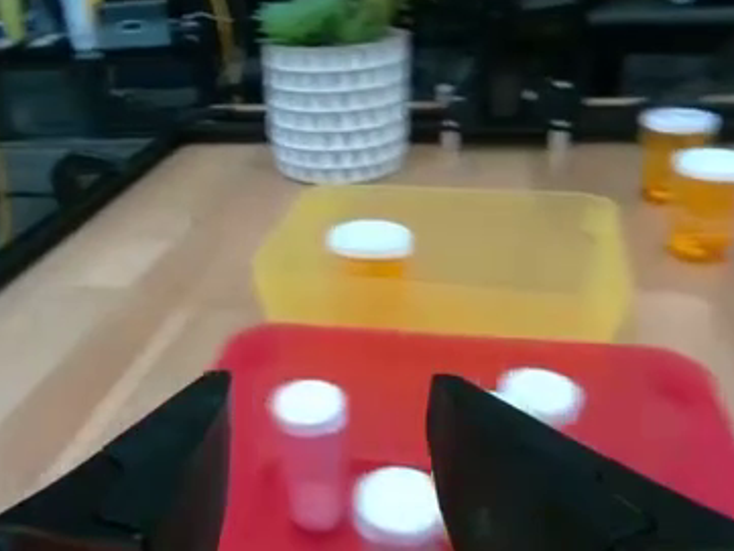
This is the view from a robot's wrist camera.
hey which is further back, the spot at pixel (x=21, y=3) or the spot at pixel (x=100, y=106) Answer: The spot at pixel (x=100, y=106)
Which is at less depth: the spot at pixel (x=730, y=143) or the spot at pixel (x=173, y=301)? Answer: The spot at pixel (x=173, y=301)
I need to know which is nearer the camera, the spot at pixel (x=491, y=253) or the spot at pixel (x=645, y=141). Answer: The spot at pixel (x=491, y=253)
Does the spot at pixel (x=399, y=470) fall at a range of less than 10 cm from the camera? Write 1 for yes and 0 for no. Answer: 0
